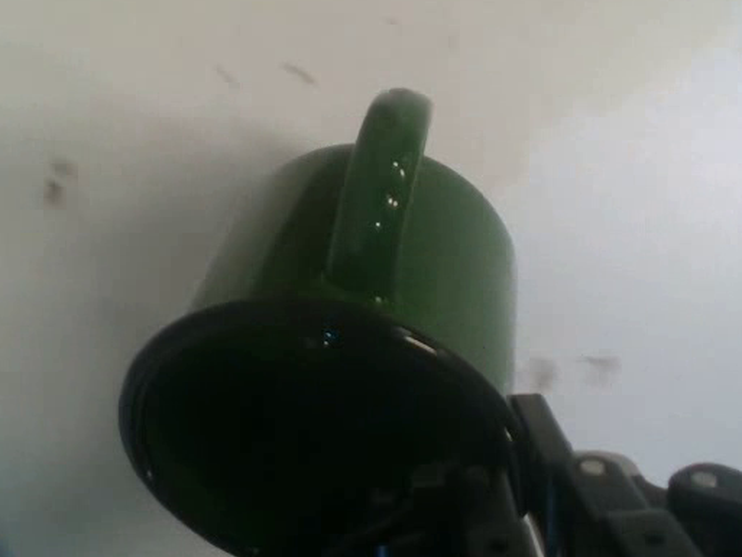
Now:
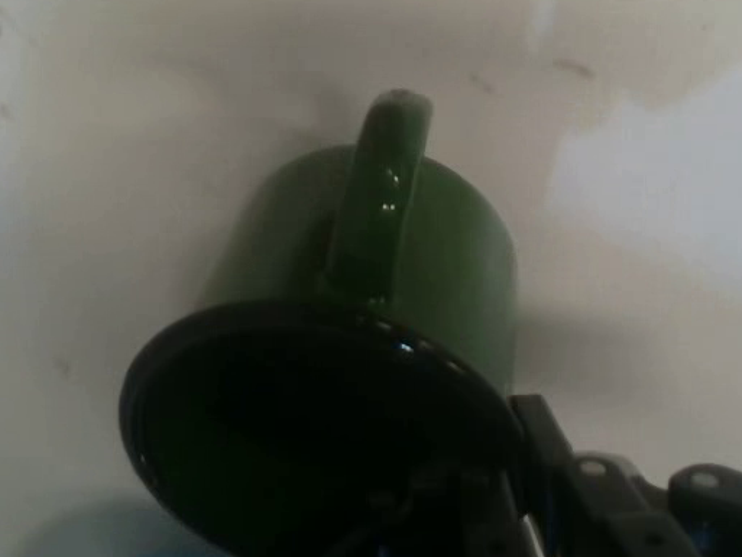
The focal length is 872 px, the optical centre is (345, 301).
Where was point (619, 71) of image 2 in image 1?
[335, 91]
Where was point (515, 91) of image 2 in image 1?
[255, 95]
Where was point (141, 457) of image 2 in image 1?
moved
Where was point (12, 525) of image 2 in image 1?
out of view
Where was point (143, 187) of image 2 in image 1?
out of view
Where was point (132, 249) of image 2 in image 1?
out of view
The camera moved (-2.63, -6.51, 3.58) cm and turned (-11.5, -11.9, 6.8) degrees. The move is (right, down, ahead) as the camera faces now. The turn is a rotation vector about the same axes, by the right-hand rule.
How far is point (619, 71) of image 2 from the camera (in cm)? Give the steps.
Same point in image 1: (335, 91)
Lens distortion: small
With the camera's turn undone = (335, 91) rotated by (11.5, 11.9, -6.8) degrees = (486, -120)
Shift in y = -120 − 71 = -191 px
Pixels from centre = -120 − 301 = -421 px
Depth = (focal length × move down − pixels from centre × move ahead) / shift = (872 × (-6.51) − (-421) × 3.58) / (-191) = (-5676.72 − (-1507.18)) / (-191) = -4169.54 / (-191) = 21.8 cm
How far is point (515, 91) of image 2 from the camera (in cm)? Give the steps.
Same point in image 1: (255, 95)
Lens distortion: small
With the camera's turn undone = (255, 95) rotated by (11.5, 11.9, -6.8) degrees = (401, -99)
Shift in y = -99 − 91 = -190 px
Pixels from centre = -99 − 301 = -400 px
Depth = (focal length × move down − pixels from centre × move ahead) / shift = (872 × (-6.51) − (-400) × 3.58) / (-190) = (-5676.72 − (-1432)) / (-190) = -4244.72 / (-190) = 22.3 cm
